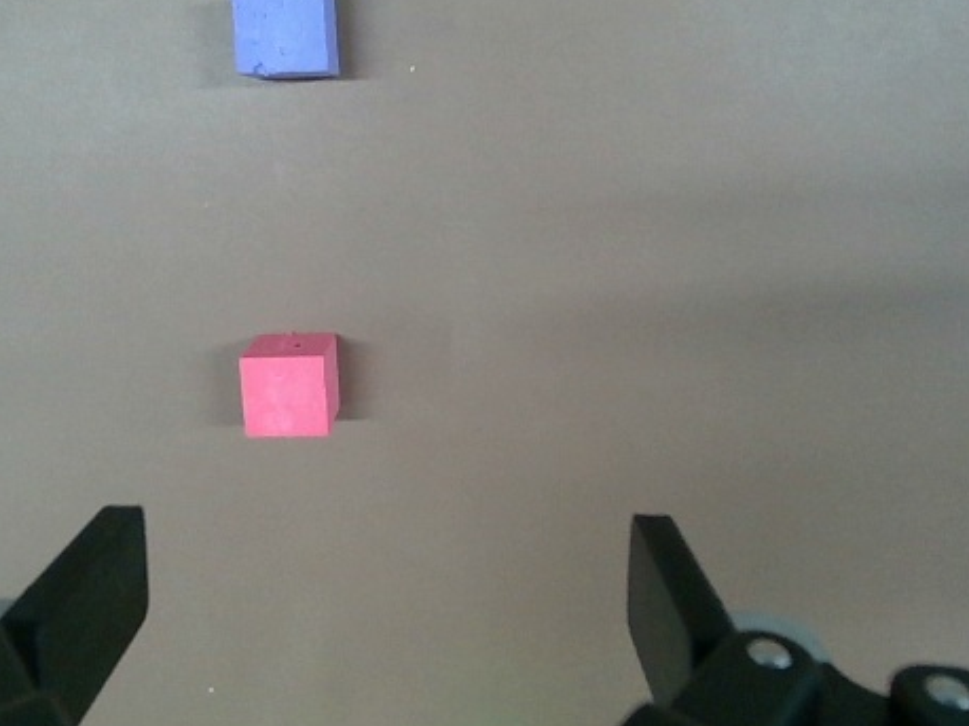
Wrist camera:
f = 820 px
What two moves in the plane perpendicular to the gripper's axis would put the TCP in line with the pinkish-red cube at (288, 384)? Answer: left 97 mm / down 67 mm
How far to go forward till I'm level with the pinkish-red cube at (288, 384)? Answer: 406 mm
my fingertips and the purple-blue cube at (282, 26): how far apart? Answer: 433 mm
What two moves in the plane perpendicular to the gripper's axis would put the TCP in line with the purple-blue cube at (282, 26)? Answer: left 93 mm / up 175 mm
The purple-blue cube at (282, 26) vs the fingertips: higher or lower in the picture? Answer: higher
